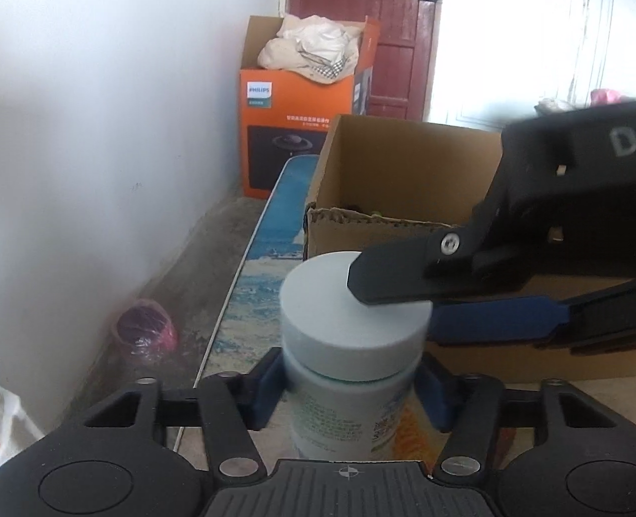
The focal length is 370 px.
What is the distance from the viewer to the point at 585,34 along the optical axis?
52.47 inches

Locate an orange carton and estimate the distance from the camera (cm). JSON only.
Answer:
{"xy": [294, 141], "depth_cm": 127.0}

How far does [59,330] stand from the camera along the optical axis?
63.2 centimetres

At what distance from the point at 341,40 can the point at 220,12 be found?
0.439 m

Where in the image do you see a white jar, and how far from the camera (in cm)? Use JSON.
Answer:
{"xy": [354, 321], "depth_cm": 10.4}

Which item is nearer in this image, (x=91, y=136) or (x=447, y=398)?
(x=447, y=398)

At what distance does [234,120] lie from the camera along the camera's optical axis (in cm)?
138.2

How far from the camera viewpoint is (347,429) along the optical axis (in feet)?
0.378

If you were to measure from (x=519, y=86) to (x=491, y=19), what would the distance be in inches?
15.30

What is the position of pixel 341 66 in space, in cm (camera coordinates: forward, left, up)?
(108.6, -6.3, 61.0)

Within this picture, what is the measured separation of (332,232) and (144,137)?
90.0cm

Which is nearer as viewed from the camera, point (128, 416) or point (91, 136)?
point (128, 416)

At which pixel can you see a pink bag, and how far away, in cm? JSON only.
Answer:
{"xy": [144, 331], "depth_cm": 75.9}

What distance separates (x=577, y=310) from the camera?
0.111 m

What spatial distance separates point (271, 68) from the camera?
1162mm

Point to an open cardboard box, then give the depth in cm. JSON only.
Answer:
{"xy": [329, 221], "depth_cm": 15.4}

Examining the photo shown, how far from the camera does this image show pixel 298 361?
10.9 centimetres

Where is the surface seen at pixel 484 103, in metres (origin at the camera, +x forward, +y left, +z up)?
(1.714, -0.856, 0.823)

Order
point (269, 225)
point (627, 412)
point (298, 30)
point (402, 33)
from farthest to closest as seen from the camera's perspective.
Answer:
1. point (402, 33)
2. point (298, 30)
3. point (269, 225)
4. point (627, 412)

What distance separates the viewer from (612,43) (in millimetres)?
1300

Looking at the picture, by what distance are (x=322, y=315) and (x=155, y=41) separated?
1000 mm
